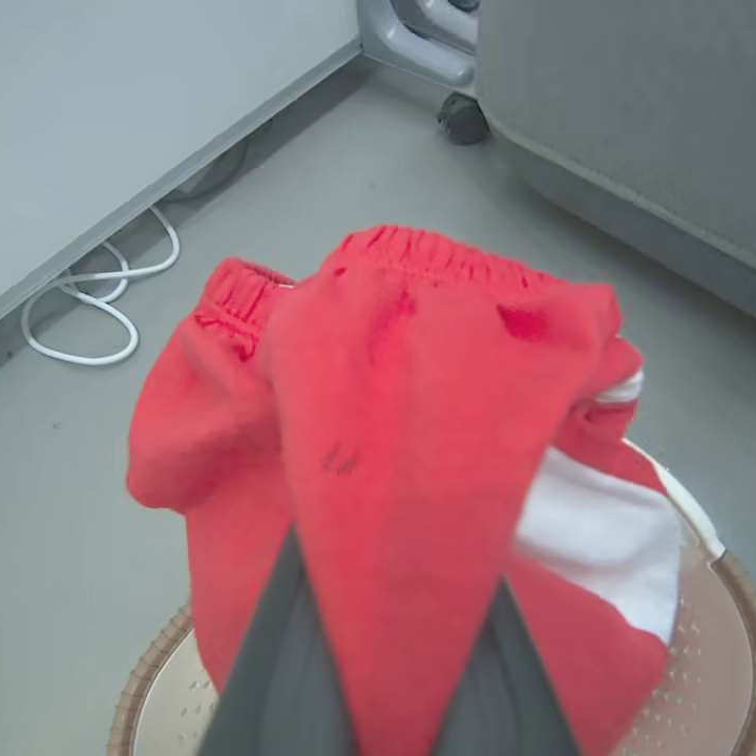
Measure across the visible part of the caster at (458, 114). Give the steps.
Physical size ≈ 6.0 cm
Edges: (450, 95), (472, 144)
Size in pixels = sqrt((472 - 450)^2 + (144 - 95)^2) = 54 px
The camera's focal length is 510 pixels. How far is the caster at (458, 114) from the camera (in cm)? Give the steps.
Depth = focal length * physical size / size in pixels = 510 * 6.0 / 54 = 56.7 cm
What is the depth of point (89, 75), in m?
0.427
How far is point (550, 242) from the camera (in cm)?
53.5
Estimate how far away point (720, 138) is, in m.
0.318
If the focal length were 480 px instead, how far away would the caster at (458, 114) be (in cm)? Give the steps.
Depth = focal length * physical size / size in pixels = 480 * 6.0 / 54 = 53.3 cm
